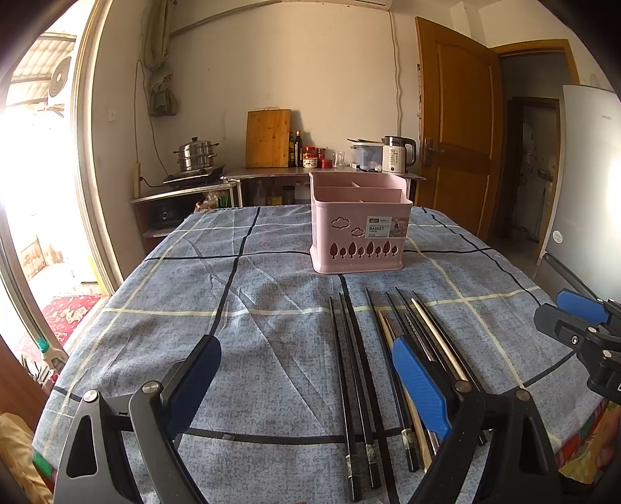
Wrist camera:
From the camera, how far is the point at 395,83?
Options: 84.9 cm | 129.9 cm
129.9 cm
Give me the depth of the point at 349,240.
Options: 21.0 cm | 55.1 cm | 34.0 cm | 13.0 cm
34.0 cm
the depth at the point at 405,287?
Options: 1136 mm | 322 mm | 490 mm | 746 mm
322 mm
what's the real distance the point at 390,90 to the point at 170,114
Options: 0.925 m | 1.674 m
1.674 m
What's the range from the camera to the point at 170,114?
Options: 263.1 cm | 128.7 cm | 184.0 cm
128.7 cm
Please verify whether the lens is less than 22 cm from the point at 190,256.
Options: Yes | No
No
